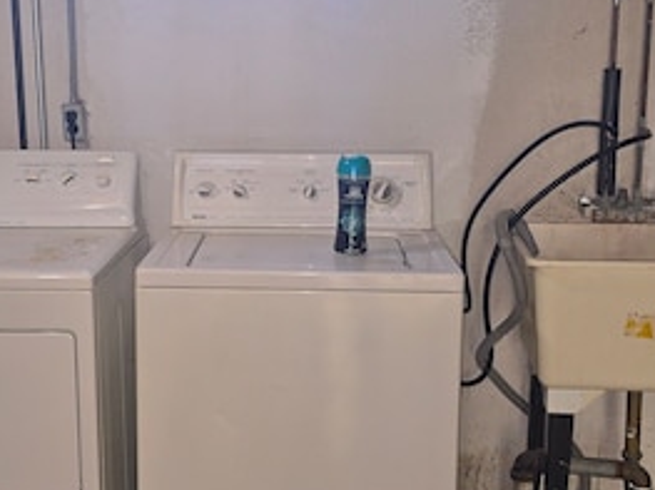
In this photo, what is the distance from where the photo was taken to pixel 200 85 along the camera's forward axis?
265cm

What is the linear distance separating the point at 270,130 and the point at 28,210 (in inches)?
25.4

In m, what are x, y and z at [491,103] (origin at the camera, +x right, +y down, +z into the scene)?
(0.40, -0.35, 2.62)

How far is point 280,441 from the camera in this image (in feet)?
6.50

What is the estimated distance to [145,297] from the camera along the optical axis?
1929mm

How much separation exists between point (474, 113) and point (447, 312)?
2.75 feet

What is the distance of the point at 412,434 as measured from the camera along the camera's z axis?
1976mm

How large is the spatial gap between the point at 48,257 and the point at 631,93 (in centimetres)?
147

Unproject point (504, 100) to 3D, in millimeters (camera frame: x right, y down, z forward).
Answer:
(435, -358, 2618)

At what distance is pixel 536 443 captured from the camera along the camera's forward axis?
2560 mm

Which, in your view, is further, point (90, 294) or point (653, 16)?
point (653, 16)

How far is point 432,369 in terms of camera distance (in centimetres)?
195

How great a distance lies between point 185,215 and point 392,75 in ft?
2.09

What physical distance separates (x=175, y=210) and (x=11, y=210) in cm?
40

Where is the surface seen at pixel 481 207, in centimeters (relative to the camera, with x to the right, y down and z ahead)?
(39, -9, 267)

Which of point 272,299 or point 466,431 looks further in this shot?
point 466,431

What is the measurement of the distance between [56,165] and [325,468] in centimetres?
102

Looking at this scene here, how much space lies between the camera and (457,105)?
2.62 m

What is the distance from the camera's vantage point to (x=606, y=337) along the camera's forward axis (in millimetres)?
2157

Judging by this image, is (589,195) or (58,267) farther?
(589,195)

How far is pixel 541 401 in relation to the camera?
2488mm
